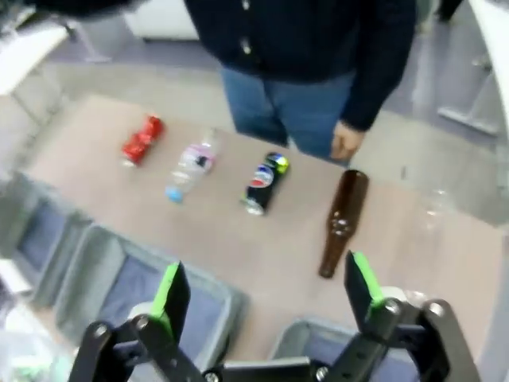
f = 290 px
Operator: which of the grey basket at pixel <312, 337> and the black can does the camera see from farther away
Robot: The black can.
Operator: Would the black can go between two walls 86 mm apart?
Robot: Yes.
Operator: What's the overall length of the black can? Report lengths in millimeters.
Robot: About 121 mm.
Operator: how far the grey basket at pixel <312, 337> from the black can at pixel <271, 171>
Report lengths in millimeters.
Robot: About 291 mm.
